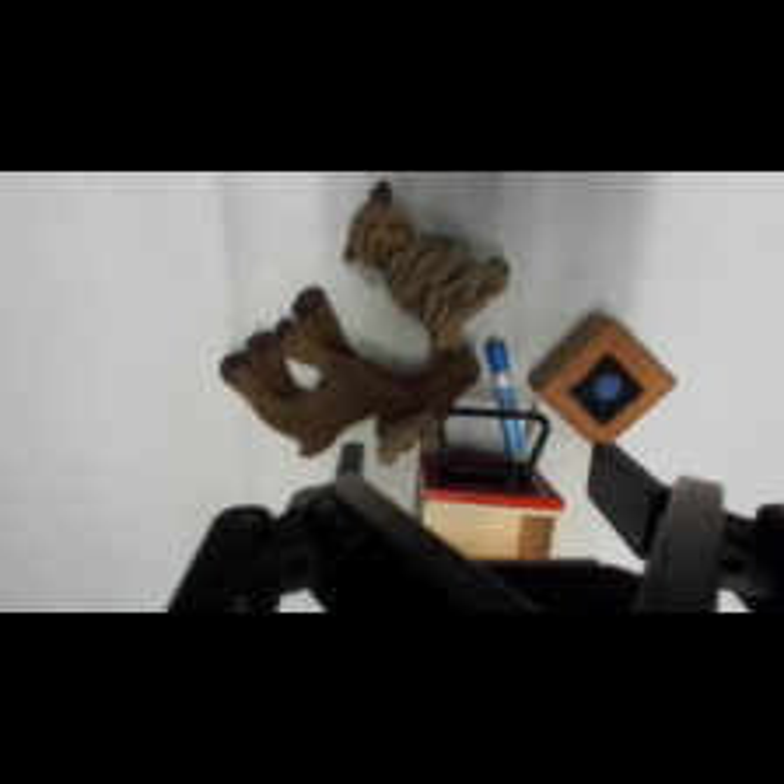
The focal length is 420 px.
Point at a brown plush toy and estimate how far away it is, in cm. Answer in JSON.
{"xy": [351, 386], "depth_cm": 36.4}
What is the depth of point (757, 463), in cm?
42.4
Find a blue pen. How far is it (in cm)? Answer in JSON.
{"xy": [495, 348], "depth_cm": 39.0}
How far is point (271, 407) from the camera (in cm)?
38.1
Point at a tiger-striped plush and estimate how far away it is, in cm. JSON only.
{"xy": [435, 278], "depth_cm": 31.6}
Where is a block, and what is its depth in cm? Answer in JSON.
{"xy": [600, 379], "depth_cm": 36.8}
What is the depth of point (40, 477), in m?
0.455
